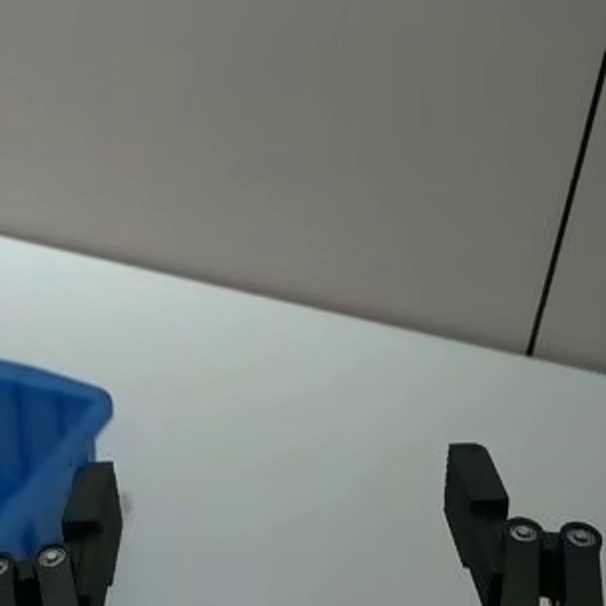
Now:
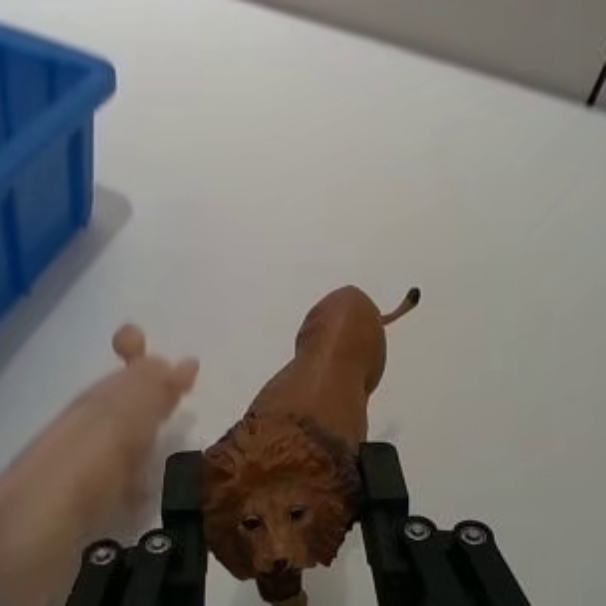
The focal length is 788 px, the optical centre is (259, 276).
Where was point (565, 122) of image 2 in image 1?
[506, 374]
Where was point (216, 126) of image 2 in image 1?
[201, 413]
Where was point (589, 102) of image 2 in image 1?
[527, 353]
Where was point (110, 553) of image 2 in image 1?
out of view
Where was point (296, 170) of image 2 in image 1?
[271, 449]
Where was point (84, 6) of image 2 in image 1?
[84, 307]
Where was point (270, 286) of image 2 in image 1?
[253, 567]
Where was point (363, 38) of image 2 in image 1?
[326, 311]
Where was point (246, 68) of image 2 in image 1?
[225, 353]
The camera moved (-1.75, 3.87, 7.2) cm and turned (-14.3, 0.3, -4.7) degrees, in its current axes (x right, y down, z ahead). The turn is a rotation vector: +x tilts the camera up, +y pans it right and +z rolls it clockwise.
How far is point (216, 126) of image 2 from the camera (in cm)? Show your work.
In image 1: (201, 413)
Lens distortion: small
With the camera's turn undone = (201, 413) rotated by (14.3, -0.3, 4.7) degrees = (195, 210)
Shift in y = 210 - 126 = 84 px
Pixels from centre = 210 - 276 = -66 px
Depth = (focal length * move down - pixels from centre * move ahead) / shift = (788 * 3.87 - (-66) * 7.2) / 84 = (3049.56 - (-475.2)) / 84 = 3524.76 / 84 = 42.0 cm
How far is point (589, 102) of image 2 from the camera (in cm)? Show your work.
In image 1: (527, 353)
Lens distortion: small
With the camera's turn undone = (527, 353) rotated by (14.3, -0.3, 4.7) degrees = (524, 177)
Shift in y = 177 - 102 = 75 px
Pixels from centre = 177 - 276 = -99 px
Depth = (focal length * move down - pixels from centre * move ahead) / shift = (788 * 3.87 - (-99) * 7.2) / 75 = (3049.56 - (-712.8)) / 75 = 3762.36 / 75 = 50.2 cm
